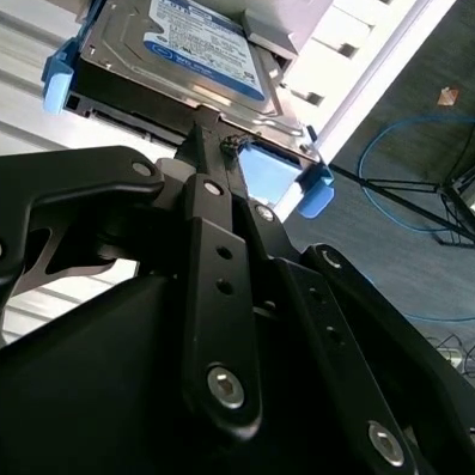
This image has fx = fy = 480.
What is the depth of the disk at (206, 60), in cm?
22.1
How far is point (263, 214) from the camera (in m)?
0.123
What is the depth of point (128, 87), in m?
0.170
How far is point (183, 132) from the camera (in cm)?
18.0
